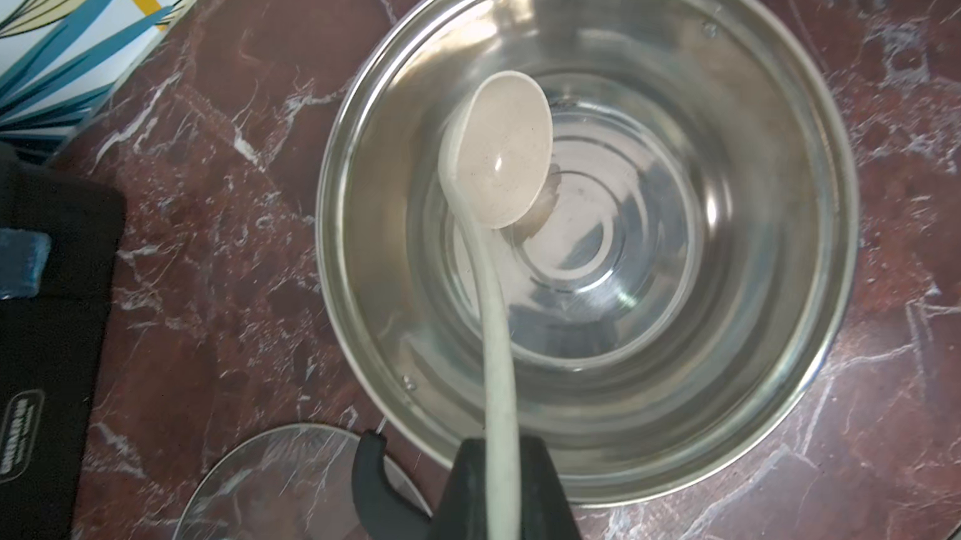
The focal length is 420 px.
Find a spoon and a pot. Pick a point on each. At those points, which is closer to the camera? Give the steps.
Spoon: pixel (494, 153), depth: about 25.6 cm
Pot: pixel (677, 257), depth: about 30.0 cm
Comparison: 25.6 < 30.0
Answer: spoon
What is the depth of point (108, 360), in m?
0.380
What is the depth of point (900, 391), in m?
0.267
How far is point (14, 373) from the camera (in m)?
0.316
